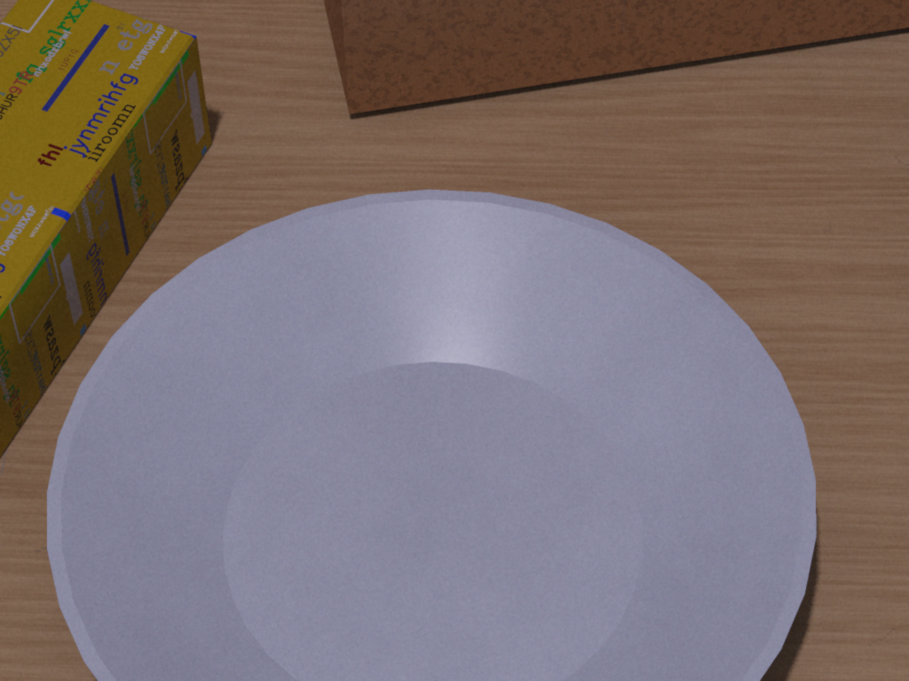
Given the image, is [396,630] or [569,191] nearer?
[396,630]

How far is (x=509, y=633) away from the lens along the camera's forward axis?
0.523 m

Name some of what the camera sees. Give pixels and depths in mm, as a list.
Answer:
- plate [432, 460]: 548 mm

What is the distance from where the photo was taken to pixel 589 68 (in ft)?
2.013

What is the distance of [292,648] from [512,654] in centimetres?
4.6

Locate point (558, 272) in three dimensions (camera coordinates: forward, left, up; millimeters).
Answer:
(563, -24, 15)

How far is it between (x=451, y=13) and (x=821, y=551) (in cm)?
15.5

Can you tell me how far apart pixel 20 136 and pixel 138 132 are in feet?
0.087

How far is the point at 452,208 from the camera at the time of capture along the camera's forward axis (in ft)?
1.863

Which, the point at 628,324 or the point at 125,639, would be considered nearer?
the point at 125,639

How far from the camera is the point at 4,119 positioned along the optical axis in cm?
56.2

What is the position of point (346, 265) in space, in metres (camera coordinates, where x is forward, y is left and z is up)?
(0.566, 0.024, 0.017)

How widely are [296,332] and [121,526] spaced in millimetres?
64

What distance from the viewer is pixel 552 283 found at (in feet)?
1.848

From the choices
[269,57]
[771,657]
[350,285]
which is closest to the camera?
[771,657]

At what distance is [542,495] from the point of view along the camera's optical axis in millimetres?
543

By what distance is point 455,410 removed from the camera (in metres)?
0.556

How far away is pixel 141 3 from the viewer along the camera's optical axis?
63.7 centimetres
